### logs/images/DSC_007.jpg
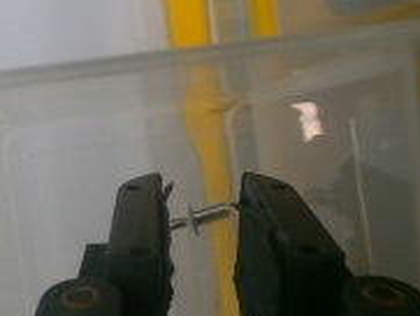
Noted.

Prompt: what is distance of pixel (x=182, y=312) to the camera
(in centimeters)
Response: 26.3 cm from the camera.

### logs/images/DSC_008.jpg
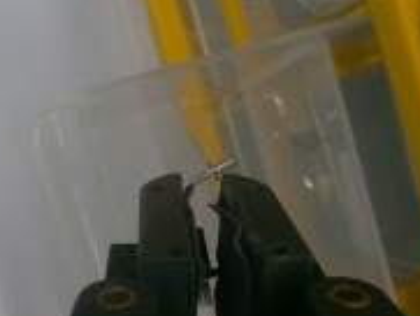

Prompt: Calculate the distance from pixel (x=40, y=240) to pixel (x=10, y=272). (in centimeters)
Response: About 2.7 cm.

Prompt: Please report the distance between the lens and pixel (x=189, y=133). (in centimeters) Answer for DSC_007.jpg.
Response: Looks like 25.7 cm.

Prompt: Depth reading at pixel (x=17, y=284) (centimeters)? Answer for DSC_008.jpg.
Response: Around 29.9 cm.

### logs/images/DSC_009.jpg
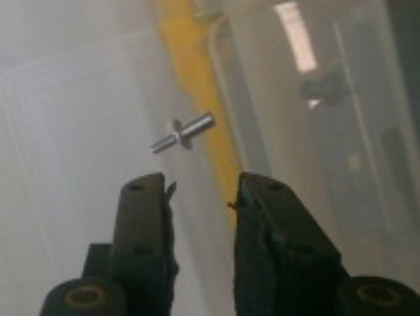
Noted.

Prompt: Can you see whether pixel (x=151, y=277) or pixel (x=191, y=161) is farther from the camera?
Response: Pixel (x=191, y=161) sits farther back.

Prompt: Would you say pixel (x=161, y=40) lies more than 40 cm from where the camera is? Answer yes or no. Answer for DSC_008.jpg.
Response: No

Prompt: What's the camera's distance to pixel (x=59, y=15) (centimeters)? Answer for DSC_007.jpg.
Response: 24.3 cm, roughly.

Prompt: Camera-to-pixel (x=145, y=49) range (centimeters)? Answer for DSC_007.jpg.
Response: Somewhere near 25.2 cm.

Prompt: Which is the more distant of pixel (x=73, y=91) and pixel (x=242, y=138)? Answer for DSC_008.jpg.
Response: Pixel (x=73, y=91) is further away.

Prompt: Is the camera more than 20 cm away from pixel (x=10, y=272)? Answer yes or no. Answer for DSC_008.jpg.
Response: Yes

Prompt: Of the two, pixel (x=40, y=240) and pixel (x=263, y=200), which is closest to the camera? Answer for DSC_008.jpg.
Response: Pixel (x=263, y=200) is closer to the camera.

